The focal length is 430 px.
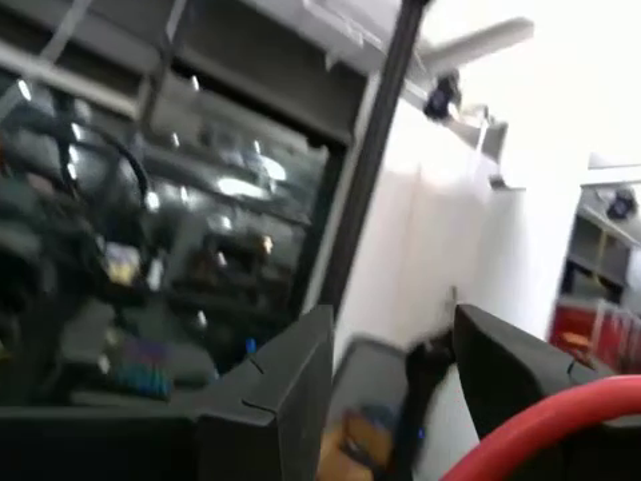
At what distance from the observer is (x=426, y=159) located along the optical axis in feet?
10.667

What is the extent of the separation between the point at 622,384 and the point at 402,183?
10.524 ft

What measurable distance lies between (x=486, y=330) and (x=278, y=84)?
3.638 metres

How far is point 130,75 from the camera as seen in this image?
297.6 centimetres

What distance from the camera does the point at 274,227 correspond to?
147.11 inches

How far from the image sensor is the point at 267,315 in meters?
3.762

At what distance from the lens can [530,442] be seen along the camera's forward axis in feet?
0.204

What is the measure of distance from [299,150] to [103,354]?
301.2cm

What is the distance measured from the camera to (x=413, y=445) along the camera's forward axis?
31.38 inches

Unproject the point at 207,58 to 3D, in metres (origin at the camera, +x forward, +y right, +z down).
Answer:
(3.180, -0.812, -1.319)

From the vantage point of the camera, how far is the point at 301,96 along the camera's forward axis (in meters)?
3.581

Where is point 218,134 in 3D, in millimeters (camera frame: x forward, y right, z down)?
(3421, -790, -826)

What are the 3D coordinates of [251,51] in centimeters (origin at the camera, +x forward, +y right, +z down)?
(333.6, -52.0, -144.1)

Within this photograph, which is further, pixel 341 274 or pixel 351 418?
pixel 351 418

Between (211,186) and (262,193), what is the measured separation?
17.31 inches

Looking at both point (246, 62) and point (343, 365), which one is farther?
point (246, 62)

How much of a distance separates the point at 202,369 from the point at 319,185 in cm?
287.9

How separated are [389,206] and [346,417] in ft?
6.234

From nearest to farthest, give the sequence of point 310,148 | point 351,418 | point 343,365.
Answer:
1. point 351,418
2. point 343,365
3. point 310,148

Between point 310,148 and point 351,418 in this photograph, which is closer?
point 351,418

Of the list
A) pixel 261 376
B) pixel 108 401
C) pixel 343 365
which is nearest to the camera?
pixel 261 376

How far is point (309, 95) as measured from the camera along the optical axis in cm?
362.4

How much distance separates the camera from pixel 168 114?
125.86 inches
